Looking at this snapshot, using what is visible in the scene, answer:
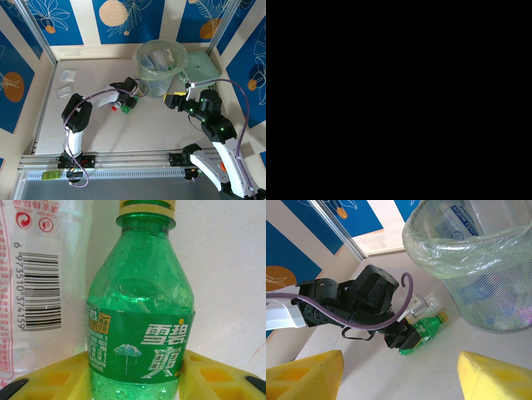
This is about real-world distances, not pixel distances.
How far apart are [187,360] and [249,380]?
25mm

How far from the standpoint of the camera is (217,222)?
12.0 centimetres

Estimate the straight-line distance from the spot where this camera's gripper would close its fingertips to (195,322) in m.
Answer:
0.062

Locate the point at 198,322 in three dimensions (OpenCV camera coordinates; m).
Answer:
(0.052, 0.018, 0.129)

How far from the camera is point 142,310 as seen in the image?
7.0cm

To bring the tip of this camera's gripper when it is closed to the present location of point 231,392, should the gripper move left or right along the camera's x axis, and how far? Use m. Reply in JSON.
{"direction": "right", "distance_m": 0.034}

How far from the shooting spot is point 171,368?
0.078 meters

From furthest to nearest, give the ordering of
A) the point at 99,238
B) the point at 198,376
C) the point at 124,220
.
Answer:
1. the point at 99,238
2. the point at 124,220
3. the point at 198,376

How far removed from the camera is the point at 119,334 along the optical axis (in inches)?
2.80

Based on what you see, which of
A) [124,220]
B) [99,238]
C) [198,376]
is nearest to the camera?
[198,376]

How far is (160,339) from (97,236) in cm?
8.8

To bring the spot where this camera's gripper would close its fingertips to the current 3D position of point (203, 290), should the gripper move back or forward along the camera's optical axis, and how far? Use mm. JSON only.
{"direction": "forward", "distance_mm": 32}

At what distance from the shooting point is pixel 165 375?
77mm

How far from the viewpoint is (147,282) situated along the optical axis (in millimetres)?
73

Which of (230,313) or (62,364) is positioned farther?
(230,313)

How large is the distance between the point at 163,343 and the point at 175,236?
0.274 ft

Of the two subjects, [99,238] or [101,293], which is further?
[99,238]

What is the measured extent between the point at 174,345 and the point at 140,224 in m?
0.062

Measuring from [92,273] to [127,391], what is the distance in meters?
0.083

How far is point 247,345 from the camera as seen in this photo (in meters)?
0.132

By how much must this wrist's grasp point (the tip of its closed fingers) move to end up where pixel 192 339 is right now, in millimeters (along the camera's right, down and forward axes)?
(46, -3, 37)

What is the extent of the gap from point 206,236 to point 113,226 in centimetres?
6.9

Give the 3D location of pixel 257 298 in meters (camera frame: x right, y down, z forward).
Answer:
(0.098, -0.001, 0.128)

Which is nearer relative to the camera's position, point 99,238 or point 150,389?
point 150,389

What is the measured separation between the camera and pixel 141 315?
0.228 ft

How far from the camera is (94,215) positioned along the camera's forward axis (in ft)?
0.383

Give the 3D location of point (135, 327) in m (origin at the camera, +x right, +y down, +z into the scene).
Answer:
(0.001, 0.012, 0.070)
